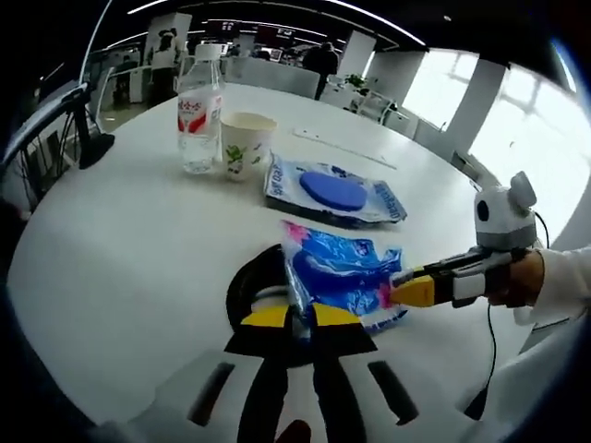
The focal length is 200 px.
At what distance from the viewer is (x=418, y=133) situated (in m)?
1.154

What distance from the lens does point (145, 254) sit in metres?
0.143

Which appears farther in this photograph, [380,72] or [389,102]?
[380,72]

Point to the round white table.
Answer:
(120,259)

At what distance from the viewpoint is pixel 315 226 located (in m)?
0.236

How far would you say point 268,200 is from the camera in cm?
24.3

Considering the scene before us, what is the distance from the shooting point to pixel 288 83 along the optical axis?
87.8 centimetres

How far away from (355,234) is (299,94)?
98.5cm

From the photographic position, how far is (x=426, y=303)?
0.142m

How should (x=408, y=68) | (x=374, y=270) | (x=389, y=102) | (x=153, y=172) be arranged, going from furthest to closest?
(x=408, y=68)
(x=389, y=102)
(x=153, y=172)
(x=374, y=270)

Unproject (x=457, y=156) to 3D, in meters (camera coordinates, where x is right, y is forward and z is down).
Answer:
(1.744, 1.576, -0.703)

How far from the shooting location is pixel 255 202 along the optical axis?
0.234 metres

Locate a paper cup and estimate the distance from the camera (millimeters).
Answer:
[246, 143], 207 millimeters

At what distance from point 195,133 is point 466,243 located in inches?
22.35

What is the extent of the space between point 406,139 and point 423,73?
366.5 cm

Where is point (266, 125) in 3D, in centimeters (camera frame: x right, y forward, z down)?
(-4.6, 23.1, -12.3)

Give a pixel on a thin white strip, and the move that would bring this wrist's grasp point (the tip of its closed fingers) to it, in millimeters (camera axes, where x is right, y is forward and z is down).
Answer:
(341,148), offset (99, 320, -223)

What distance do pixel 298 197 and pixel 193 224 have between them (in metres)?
0.132

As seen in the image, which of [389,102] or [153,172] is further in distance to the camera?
[389,102]

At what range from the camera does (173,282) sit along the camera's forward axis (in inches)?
5.40

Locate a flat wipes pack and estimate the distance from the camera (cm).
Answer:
(332, 192), 27.2 cm

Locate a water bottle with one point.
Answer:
(200,106)
